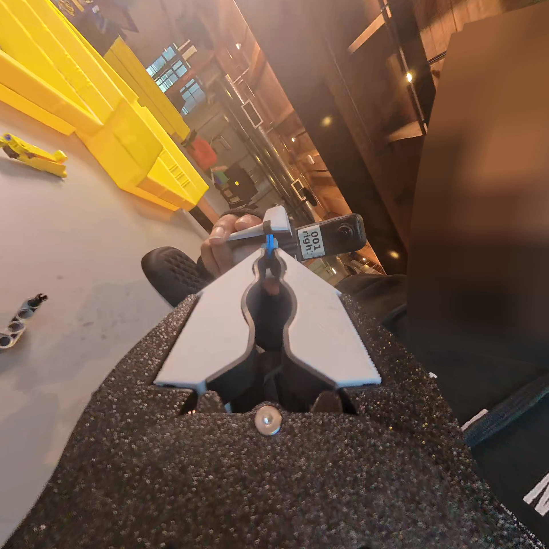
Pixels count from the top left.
- What distance separates pixel (188, 451) from the camera, in centimetres? A rough figure will do.
- 5 cm
- What distance separates pixel (49, 355) from the camera, in centimetres? A rough figure will do.
- 13 cm
- What distance separates pixel (204, 68) from the camera, in centimetres? A rough figure will do.
- 474 cm
- What distance separates pixel (178, 429) from the camera, in centimetres? A rough figure will do.
- 5 cm
- What distance separates pixel (371, 365) from the camera, in centimetres? A rough figure will do.
- 7 cm
- What distance separates pixel (204, 202) from the camera, in centimetres? A rough figure will do.
- 69 cm
- Say how far pixel (49, 355) is from pixel (178, 429). In centimetres, please. A rough figure will do.
- 14 cm
